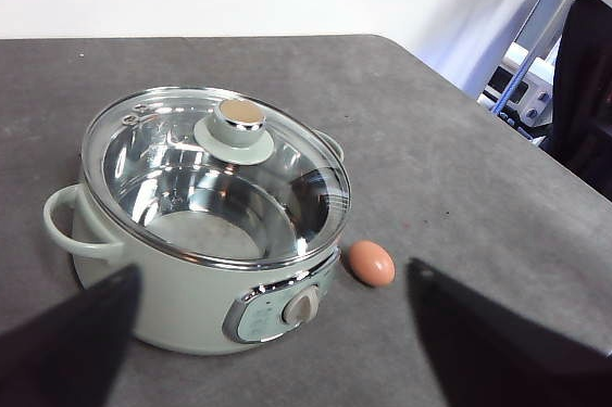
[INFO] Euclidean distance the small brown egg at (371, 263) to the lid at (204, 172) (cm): 21.4
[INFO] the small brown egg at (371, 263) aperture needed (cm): 6.0
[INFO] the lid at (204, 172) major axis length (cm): 22.9
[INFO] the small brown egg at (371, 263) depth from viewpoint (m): 0.559
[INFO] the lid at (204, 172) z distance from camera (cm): 52.0
